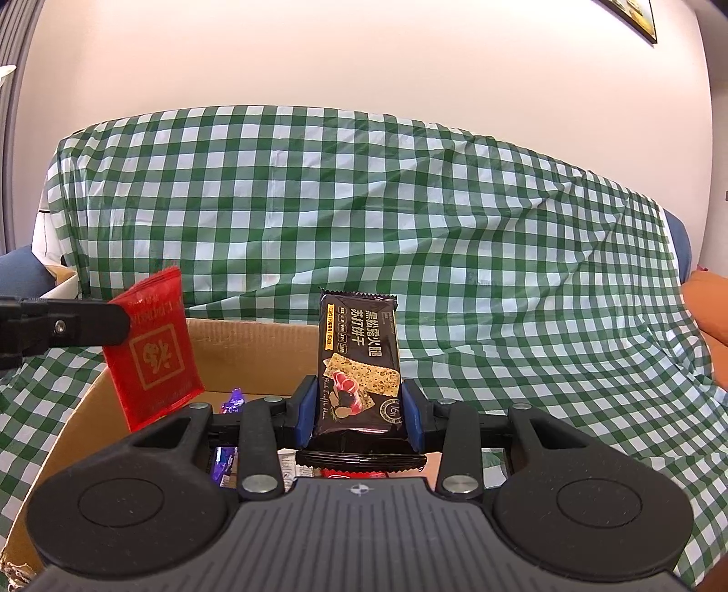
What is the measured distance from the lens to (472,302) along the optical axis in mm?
667

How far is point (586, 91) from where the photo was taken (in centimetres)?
73.6

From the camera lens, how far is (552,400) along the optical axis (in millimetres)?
509

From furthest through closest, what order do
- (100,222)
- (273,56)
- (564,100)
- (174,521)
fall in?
(564,100) → (273,56) → (100,222) → (174,521)

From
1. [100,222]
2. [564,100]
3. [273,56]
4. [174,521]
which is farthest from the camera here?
[564,100]

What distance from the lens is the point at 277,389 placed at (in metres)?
0.418

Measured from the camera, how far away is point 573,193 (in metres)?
0.698

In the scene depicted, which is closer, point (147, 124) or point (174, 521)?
point (174, 521)

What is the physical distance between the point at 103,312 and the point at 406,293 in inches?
22.24

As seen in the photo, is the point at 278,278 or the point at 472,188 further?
the point at 472,188

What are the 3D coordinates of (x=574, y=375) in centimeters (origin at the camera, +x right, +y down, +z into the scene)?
(43.1, 14.1, 57.9)

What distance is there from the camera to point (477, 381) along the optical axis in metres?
0.547

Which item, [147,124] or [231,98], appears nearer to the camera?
[147,124]

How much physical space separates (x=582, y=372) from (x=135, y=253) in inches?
35.56

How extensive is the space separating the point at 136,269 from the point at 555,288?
2.865 ft

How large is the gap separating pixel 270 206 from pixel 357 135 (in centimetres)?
21.6

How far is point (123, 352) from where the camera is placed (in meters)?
0.134

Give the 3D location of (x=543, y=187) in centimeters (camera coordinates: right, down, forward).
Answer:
(42.5, -27.3, 67.3)

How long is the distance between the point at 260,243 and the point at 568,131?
0.917m

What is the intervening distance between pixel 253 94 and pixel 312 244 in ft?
1.392

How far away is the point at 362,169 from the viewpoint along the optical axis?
0.601m

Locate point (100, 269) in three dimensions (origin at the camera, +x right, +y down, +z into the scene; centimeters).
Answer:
(-49.4, -6.8, 50.6)

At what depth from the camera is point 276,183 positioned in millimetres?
575
